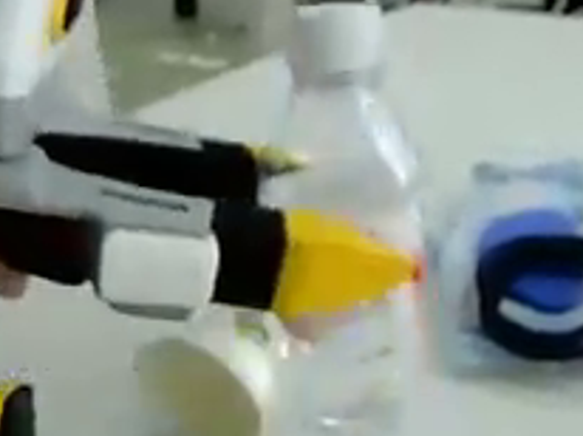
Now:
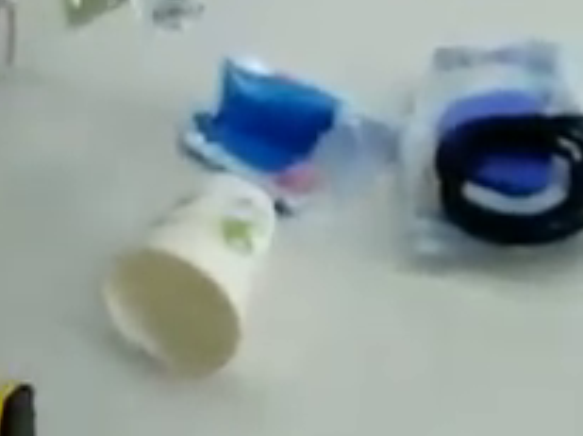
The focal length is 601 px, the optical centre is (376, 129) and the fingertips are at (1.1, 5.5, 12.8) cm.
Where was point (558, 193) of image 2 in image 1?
out of view
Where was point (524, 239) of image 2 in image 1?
[557, 355]
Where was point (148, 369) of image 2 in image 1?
out of view
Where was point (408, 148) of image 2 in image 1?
[449, 262]
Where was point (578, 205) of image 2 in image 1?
out of view
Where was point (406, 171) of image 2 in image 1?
[446, 284]
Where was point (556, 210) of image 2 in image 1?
out of view
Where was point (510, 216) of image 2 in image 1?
[544, 334]
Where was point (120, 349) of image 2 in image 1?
out of view
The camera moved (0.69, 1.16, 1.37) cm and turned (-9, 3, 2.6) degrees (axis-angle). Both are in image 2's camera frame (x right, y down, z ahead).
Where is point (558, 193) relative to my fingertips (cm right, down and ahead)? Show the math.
Same point in image 1: out of view, so can't triangulate
Depth by eye: about 33.9 cm
Right of the camera: about 10.6 cm
Down from the camera: about 3.8 cm
Offset = (right, down, depth) - fingertips = (10.6, 3.8, 33.9) - (1.1, 5.5, 12.8) = (9.5, -1.7, 21.1) cm
Between the fingers? no
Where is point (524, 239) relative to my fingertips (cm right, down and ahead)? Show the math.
Same point in image 1: (557, 355)
Lens distortion: too large to triangulate
Depth by eye: about 29.0 cm
Right of the camera: about 7.4 cm
Down from the camera: about 5.5 cm
Offset = (right, down, depth) - fingertips = (7.4, 5.5, 29.0) - (1.1, 5.5, 12.8) = (6.3, 0.0, 16.2) cm
Between the fingers? no
